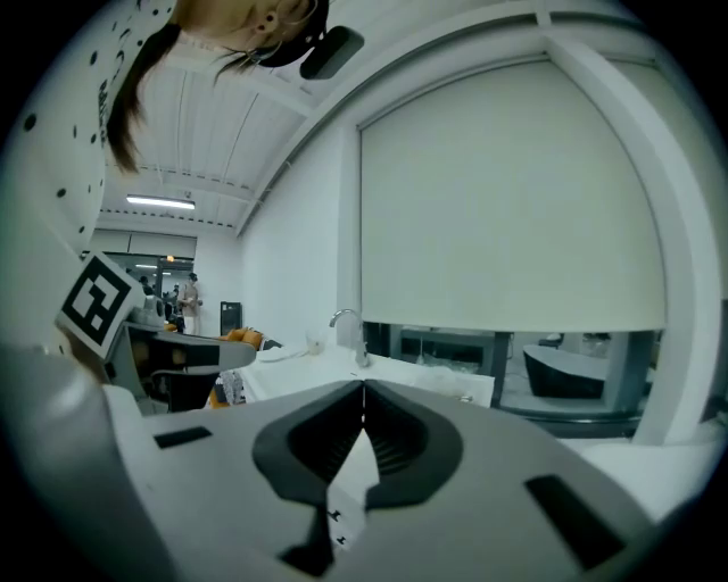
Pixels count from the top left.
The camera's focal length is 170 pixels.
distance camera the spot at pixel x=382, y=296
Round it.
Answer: 96 centimetres
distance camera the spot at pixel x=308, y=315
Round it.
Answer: 115 centimetres
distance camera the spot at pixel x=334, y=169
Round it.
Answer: 104 centimetres
